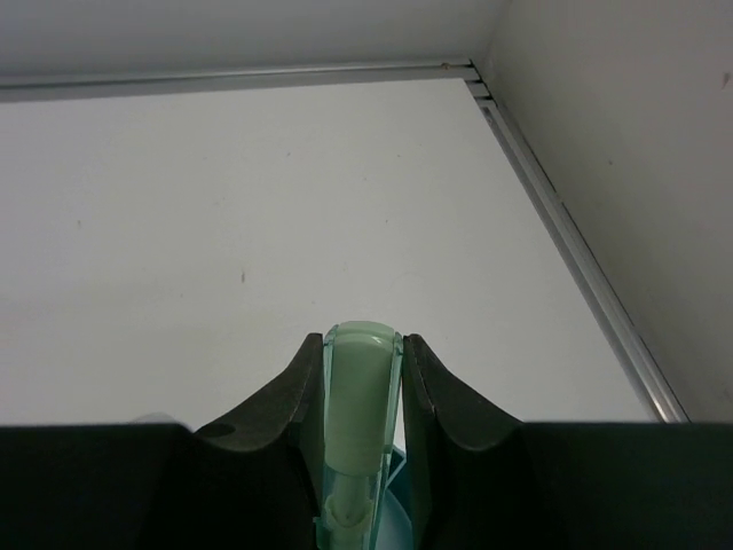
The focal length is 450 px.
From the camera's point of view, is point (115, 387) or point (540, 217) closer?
point (115, 387)

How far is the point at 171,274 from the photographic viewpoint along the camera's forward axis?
0.334m

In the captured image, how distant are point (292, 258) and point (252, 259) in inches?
1.21

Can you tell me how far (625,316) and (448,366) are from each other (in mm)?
199

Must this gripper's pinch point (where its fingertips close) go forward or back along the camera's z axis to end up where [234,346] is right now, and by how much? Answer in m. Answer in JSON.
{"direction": "forward", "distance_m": 0.165}

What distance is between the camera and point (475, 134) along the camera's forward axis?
465 mm

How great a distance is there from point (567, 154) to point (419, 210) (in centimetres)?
18.8

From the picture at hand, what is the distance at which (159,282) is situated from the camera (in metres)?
0.329

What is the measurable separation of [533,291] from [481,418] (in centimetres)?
31.7

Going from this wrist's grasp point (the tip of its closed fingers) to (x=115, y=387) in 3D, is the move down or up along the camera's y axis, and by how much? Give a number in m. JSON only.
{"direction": "down", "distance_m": 0.047}

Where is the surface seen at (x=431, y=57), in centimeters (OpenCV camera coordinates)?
(6.9, -27.5, 55.2)

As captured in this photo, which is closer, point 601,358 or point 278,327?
point 278,327

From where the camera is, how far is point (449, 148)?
1.469 ft

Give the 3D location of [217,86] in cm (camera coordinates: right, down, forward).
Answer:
(-16.2, -20.0, 46.0)

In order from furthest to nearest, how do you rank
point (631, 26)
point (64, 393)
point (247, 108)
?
1. point (247, 108)
2. point (631, 26)
3. point (64, 393)

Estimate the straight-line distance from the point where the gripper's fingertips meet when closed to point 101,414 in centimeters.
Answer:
22.1

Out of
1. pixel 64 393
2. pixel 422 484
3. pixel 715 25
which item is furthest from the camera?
pixel 715 25

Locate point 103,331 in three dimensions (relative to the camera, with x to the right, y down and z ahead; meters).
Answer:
(-0.185, 0.035, 0.304)

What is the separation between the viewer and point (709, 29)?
1.026 ft

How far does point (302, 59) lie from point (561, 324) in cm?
40.0

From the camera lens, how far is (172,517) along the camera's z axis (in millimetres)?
36

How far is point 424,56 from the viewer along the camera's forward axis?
21.68 inches

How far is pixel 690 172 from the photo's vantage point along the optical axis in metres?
0.344

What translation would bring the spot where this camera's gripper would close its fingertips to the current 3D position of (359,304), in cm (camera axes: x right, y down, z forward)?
(-0.9, -0.4, 19.6)

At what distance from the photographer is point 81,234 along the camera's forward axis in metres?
0.340

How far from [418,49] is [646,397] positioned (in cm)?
44.7

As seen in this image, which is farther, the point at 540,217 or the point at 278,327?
the point at 540,217
